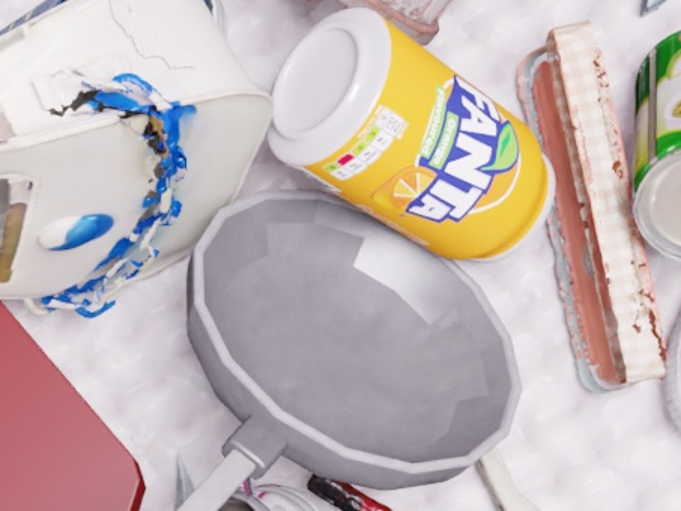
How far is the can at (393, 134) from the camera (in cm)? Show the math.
Edges: (286, 58), (534, 227)
Physical size ≈ 14.7 cm
Size in the image = √((534 - 286)² + (227 - 58)²) = 300 px
Focal length ≈ 1380 px
Depth = focal length × physical size / size in the image = 1380 × 14.7 / 300 = 67.6 cm
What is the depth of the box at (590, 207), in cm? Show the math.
Edges: (552, 28), (630, 386)
Physical size ≈ 18.7 cm
Size in the image = √((630 - 552)² + (386 - 28)²) = 366 px
Depth = focal length × physical size / size in the image = 1380 × 18.7 / 366 = 70.5 cm
